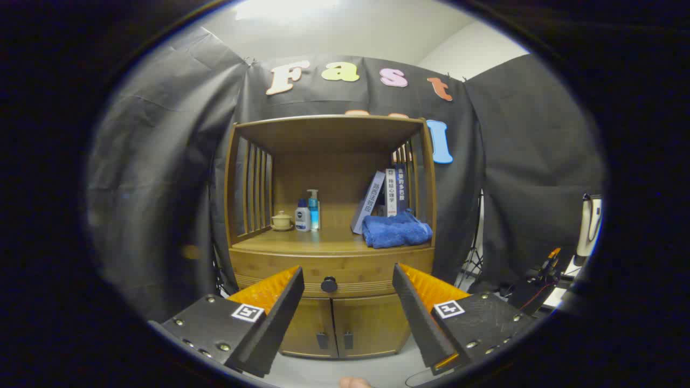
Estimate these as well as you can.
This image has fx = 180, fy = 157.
1. Which of the cabinet located at (331,236) and the countertop located at (302,243) is at the front, depth-wise? Tell me briefly.
The countertop is the nearer one.
2. Which is nearer to the camera, would you say: the spot at (387,283) or the spot at (482,179)? Tell me briefly.
The nearer one is the spot at (387,283).
3. From where the camera sits, does the spot at (448,144) lie nearer than the spot at (270,185)?
No
4. Estimate the real-world distance between the cabinet located at (331,236) and the spot at (281,188). Roughly is fine. Tell me briefly.
About 36 cm.
5. How far away from the viewer does the spot at (296,197) sit? Roughly is fine. Tell me briefly.
Roughly 75 cm from the viewpoint.
6. How far off is the spot at (281,188) from whoever took this picture? Roughly is fine. Tell me briefly.
Around 75 cm.
7. How far off is the spot at (213,125) from whoever took this picture? Roughly is fine. Tell me briefly.
Depth: 62 cm.
8. Let me check the distance from the spot at (296,197) to the countertop located at (302,243). Roughly is fine. Tell me briefly.
Estimated: 33 cm.
